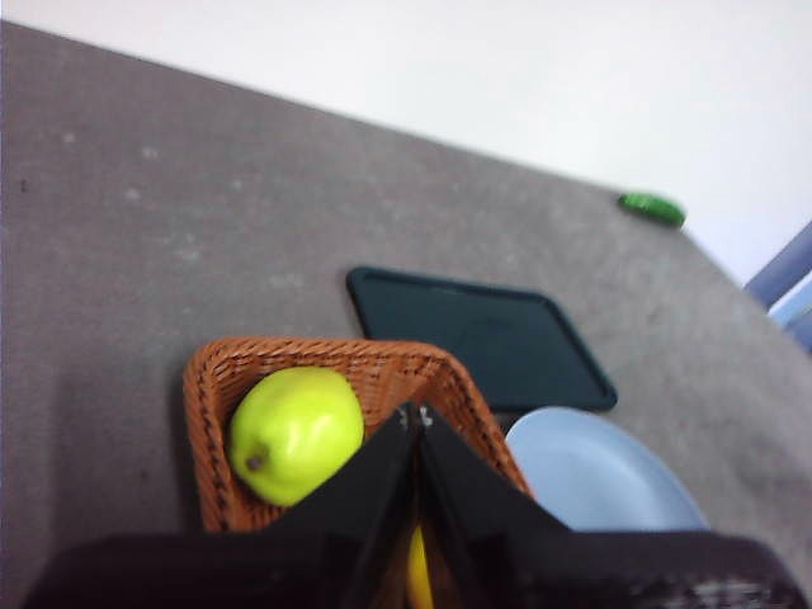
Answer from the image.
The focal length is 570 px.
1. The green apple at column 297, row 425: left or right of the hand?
Left
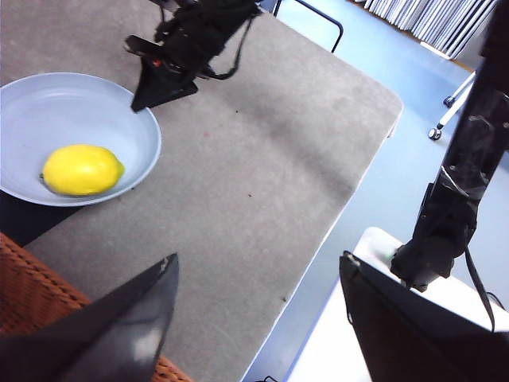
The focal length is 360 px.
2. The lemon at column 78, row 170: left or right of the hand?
Left
